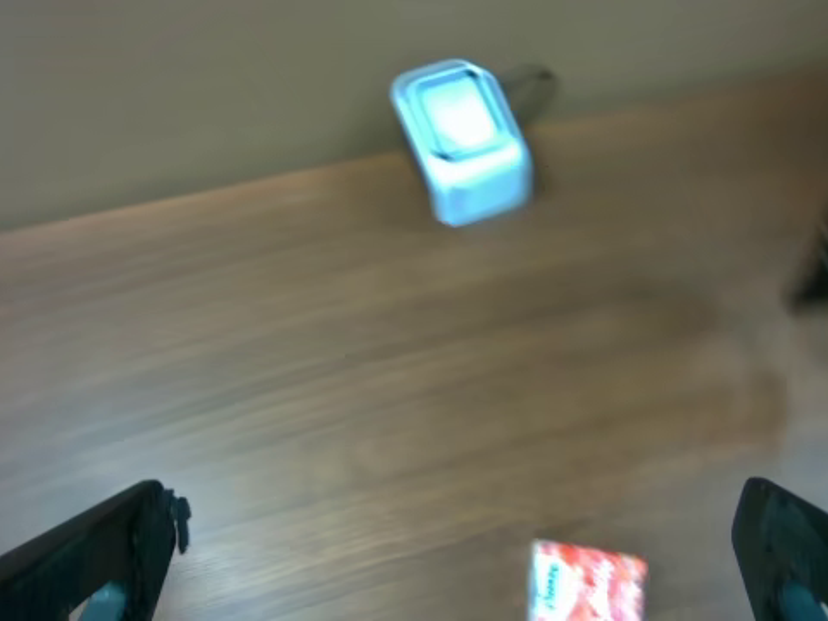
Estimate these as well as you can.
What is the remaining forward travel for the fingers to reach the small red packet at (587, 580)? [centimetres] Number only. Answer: 17.2
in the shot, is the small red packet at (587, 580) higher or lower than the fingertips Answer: lower
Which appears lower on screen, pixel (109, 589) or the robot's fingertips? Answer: pixel (109, 589)
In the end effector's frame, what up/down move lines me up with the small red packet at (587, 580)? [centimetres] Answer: 23.7 down
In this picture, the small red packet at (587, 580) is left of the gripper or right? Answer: right
